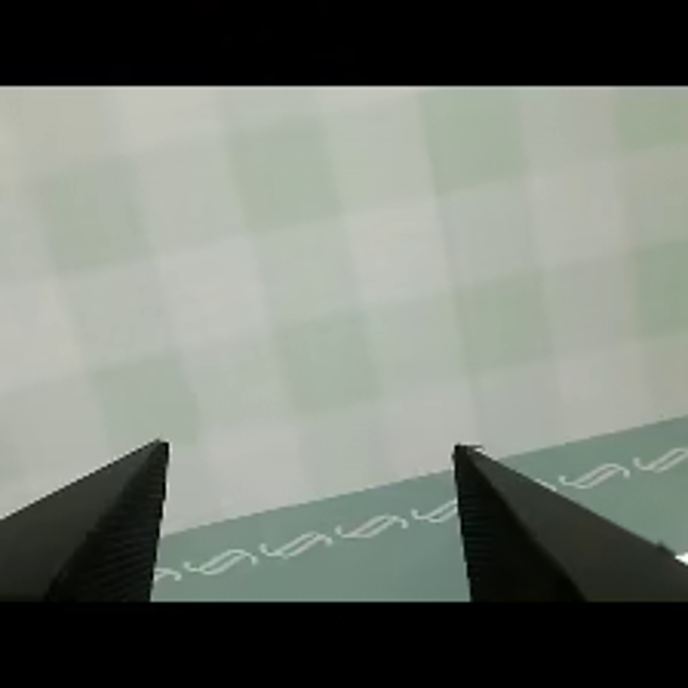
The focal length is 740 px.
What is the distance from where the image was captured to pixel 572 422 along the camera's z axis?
332mm

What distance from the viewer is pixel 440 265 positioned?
0.311 metres

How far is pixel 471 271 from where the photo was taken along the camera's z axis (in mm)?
312

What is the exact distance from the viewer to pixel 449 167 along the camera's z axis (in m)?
0.302

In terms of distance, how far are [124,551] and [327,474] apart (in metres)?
0.232

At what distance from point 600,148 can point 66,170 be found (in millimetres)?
217

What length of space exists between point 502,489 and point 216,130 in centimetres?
22.8

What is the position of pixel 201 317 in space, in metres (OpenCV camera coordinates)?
(-0.049, -0.016, 0.306)

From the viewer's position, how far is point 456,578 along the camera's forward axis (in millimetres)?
343

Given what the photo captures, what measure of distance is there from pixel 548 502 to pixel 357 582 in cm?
25.8

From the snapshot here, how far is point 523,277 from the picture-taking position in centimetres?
31.5

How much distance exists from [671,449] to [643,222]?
4.17 inches

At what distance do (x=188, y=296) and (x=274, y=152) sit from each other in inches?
2.68

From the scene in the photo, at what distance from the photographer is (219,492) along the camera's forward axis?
0.323 metres

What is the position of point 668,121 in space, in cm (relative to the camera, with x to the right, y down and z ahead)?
(14.4, -9.8, 30.7)

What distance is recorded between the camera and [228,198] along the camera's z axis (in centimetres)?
29.6

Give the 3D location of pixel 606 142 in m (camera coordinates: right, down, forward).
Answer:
(0.119, -0.089, 0.306)

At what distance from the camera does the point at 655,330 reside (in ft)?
1.070

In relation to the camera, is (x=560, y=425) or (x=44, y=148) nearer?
(x=44, y=148)
